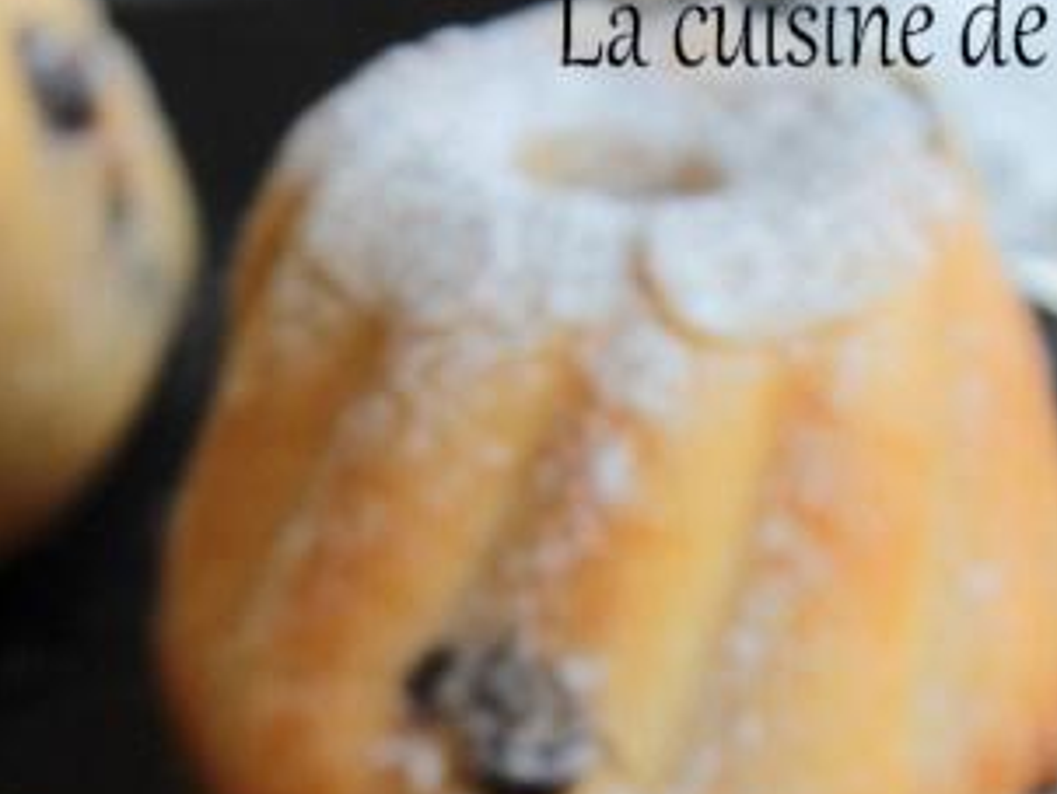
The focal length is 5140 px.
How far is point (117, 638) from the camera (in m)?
0.423
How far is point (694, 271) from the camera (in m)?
0.359
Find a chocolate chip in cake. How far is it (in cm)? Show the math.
Pixel: (509, 718)
Opposite edges: (432, 652), (579, 781)
Size in pixels = √((579 − 432)² + (781 − 652)²) = 196 px
Real size ≈ 1.4 cm
Distance from the camera = focal length × real size / size in pixels = 5140 × 1.4 / 196 = 36.7 cm
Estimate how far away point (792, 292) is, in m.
0.359
